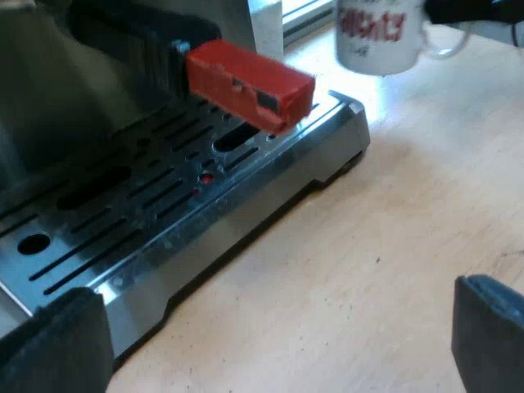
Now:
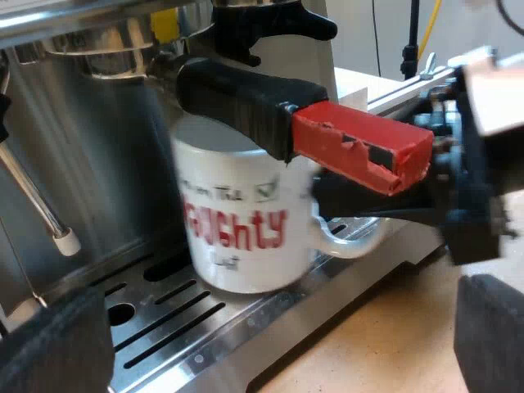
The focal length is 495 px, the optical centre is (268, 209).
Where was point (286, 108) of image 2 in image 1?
[178, 49]
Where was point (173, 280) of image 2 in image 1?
[89, 208]
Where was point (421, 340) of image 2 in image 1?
[327, 249]
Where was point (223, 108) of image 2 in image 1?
[117, 43]
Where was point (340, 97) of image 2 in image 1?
[253, 11]
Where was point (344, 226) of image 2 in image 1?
[256, 148]
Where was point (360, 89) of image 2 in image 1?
[275, 3]
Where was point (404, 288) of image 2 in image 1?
[314, 202]
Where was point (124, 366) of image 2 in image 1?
[44, 292]
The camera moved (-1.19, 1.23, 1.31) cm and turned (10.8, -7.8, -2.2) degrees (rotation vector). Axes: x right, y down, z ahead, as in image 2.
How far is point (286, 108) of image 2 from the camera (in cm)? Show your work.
Match in image 1: (178, 49)
Lens distortion: small
With the camera's turn undone = (178, 49) rotated by (-10.8, 7.8, 2.2) degrees = (253, 147)
Disparity in y = 147 - 108 = 39 px
Pixels from centre = 147 - 209 = -62 px
Depth = (focal length · move down - pixels from centre · move ahead) / disparity = (495 · 1.23 - (-62) · 1.31) / 39 = (608.85 - (-81.22)) / 39 = 690.07 / 39 = 17.7 cm
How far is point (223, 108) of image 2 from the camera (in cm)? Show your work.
Match in image 1: (117, 43)
Lens distortion: small
With the camera's turn undone = (117, 43) rotated by (-10.8, 7.8, 2.2) degrees = (197, 141)
Disparity in y = 141 - 108 = 33 px
Pixels from centre = 141 - 209 = -68 px
Depth = (focal length · move down - pixels from centre · move ahead) / disparity = (495 · 1.23 - (-68) · 1.31) / 33 = (608.85 - (-89.08)) / 33 = 697.93 / 33 = 21.1 cm
